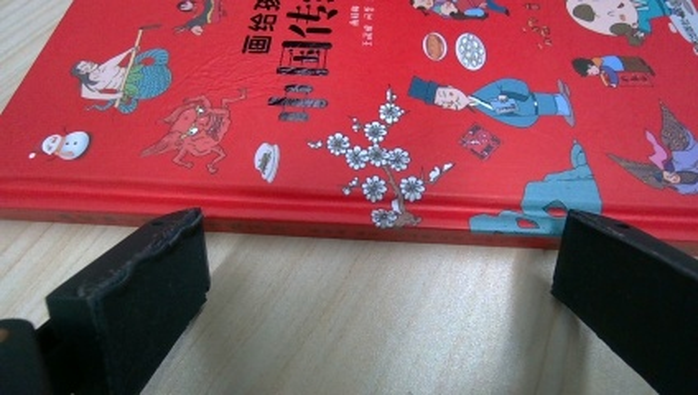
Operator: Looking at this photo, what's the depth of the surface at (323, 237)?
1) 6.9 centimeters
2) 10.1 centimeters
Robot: 2) 10.1 centimeters
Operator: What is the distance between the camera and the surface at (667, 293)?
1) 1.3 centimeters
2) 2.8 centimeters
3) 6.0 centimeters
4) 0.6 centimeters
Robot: 3) 6.0 centimeters
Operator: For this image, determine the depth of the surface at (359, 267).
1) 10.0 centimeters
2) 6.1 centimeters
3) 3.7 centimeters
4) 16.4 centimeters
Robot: 1) 10.0 centimeters
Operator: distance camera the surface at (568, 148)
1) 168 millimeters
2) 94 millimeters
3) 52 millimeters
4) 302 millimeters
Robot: 2) 94 millimeters
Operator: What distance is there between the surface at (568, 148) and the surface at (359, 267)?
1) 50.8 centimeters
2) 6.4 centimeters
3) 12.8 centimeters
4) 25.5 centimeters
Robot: 2) 6.4 centimeters
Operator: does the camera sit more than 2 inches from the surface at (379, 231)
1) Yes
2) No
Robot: 1) Yes
